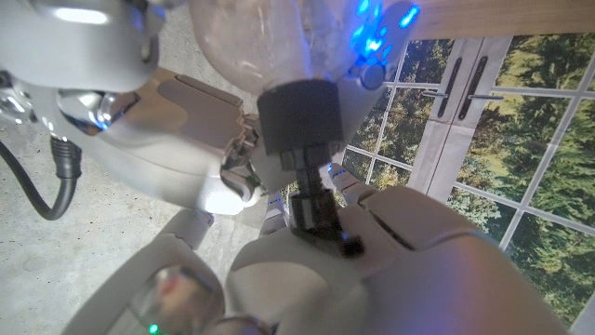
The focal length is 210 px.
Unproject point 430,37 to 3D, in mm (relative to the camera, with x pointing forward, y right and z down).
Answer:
(511, 339, -304)

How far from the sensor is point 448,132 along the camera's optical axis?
496 mm

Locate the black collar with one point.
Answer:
(297,115)

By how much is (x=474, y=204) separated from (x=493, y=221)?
43 millimetres

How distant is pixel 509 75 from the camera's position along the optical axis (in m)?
0.42

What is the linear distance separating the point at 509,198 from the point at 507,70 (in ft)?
0.78

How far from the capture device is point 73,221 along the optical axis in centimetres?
67.8

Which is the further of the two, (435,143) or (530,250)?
(435,143)

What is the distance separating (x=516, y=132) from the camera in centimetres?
41.1

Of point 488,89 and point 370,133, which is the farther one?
point 370,133

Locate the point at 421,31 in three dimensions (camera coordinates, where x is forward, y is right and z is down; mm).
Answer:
(490, 303, -305)

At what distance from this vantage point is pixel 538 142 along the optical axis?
38.9cm

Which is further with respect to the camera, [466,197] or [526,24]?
[466,197]

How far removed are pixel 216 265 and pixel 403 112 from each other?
3.506 ft

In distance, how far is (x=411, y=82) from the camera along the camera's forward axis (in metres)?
0.56

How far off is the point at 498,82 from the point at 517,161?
0.501ft

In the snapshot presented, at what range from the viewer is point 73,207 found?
26.14 inches

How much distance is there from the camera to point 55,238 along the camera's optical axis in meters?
0.66
